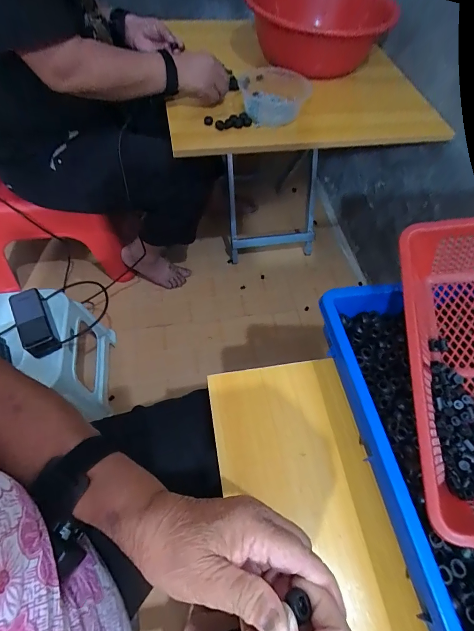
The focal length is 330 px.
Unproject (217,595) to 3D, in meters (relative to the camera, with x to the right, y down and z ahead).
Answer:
(-0.012, 0.173, 0.203)

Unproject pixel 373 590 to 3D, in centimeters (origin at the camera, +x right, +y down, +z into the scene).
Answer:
(12.5, 25.2, 30.0)

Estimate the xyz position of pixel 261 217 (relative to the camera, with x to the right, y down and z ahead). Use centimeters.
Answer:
(10.0, -39.8, 132.7)

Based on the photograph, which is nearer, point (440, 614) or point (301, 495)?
point (440, 614)

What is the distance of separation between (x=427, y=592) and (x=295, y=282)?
92.5 centimetres

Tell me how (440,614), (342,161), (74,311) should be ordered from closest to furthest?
(440,614)
(74,311)
(342,161)

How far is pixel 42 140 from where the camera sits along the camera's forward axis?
23.87 inches

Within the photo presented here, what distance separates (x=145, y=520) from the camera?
0.23m

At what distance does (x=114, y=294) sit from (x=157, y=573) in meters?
0.91

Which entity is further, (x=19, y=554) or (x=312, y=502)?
(x=312, y=502)

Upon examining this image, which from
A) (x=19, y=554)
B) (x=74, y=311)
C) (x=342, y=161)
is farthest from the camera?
(x=342, y=161)

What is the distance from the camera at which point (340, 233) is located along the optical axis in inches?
49.58

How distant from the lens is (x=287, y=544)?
0.733ft

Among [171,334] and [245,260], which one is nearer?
[171,334]

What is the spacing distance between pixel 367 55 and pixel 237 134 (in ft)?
1.56

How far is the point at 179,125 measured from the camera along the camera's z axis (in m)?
0.68

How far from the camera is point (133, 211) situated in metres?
0.80

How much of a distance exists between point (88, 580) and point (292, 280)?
0.98m

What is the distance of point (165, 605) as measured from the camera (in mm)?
661

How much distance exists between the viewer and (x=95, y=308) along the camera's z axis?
936 millimetres

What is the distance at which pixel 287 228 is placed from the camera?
1342mm

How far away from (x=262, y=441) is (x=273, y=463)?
24 mm

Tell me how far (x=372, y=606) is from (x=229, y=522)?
190 millimetres
